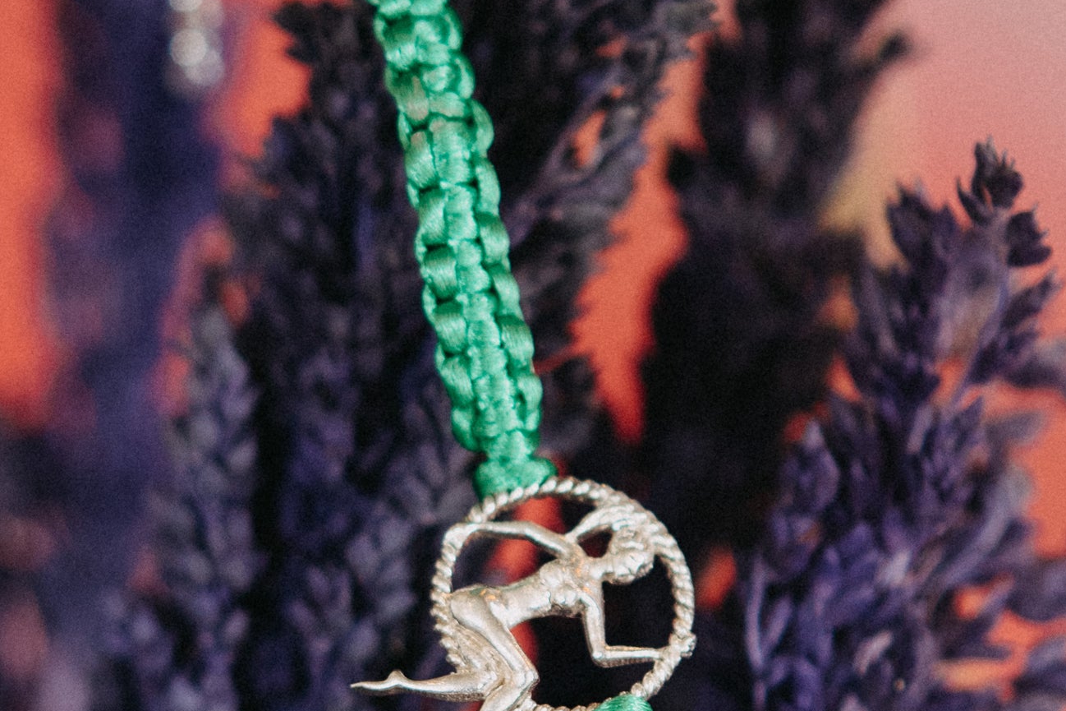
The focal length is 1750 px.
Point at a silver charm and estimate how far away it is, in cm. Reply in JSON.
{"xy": [544, 598], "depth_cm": 9.6}
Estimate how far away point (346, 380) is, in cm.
10.5
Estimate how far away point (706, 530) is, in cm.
12.1
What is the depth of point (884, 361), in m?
0.104
